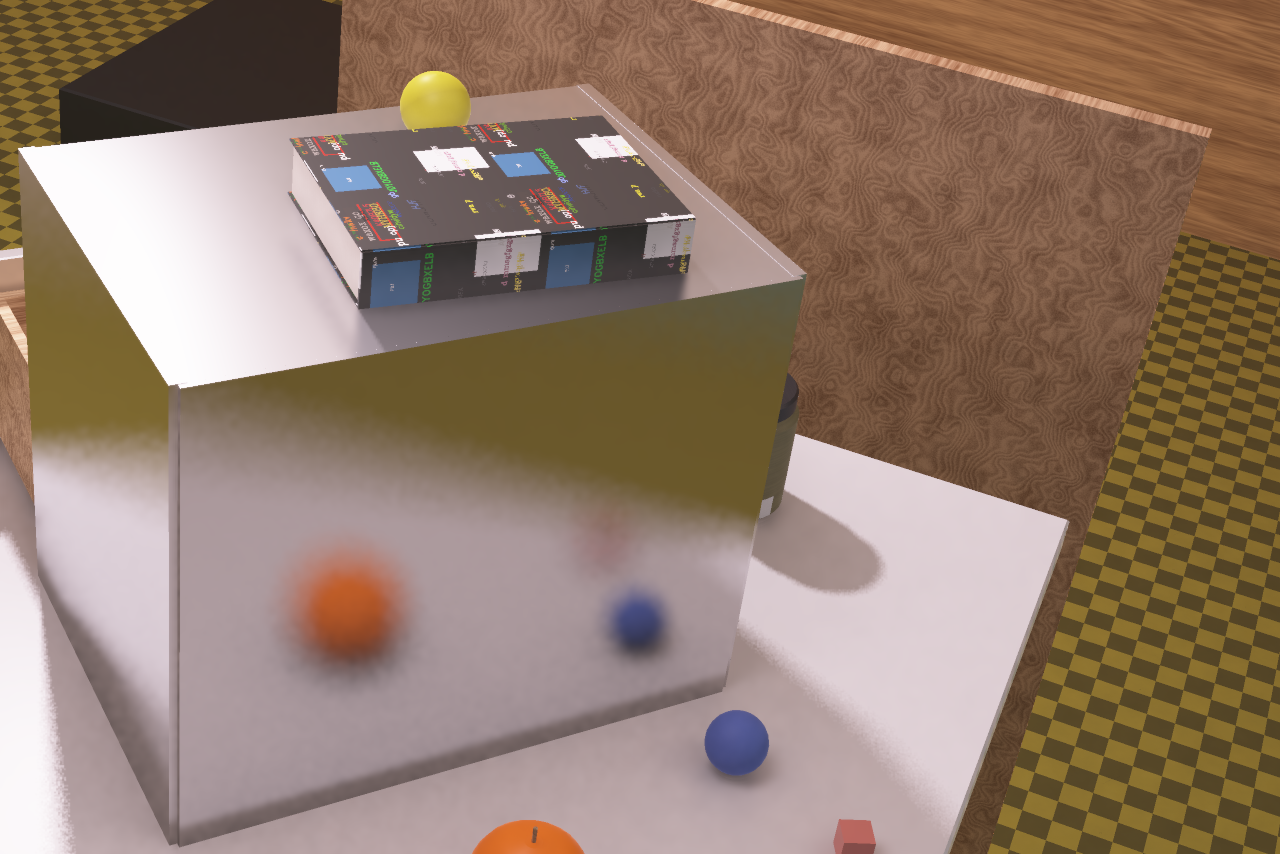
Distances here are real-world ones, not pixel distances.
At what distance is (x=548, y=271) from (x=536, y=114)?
221 mm

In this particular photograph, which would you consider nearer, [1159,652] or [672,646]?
[672,646]

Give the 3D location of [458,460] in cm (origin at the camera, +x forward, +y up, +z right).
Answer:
(108.4, -1.8, -9.8)

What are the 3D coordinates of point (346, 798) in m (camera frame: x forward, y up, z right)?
(1.185, -0.219, -0.173)

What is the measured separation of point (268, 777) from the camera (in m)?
1.142

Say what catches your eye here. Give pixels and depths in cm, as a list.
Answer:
- ball (435, 101): 119.5 cm
- cube (854, 837): 118.5 cm

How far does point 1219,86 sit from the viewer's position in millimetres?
3912

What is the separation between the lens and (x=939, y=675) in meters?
1.351

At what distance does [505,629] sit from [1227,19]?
306.2 cm

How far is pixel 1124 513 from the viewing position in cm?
319.6

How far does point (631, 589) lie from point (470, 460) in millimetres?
170

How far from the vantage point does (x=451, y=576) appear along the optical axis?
112.9 cm

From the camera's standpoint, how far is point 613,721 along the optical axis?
1.270m

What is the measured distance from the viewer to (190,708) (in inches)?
42.68

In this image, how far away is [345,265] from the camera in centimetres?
106.8

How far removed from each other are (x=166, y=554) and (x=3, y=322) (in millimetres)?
391

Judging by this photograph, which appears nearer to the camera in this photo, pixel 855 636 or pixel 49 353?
pixel 49 353
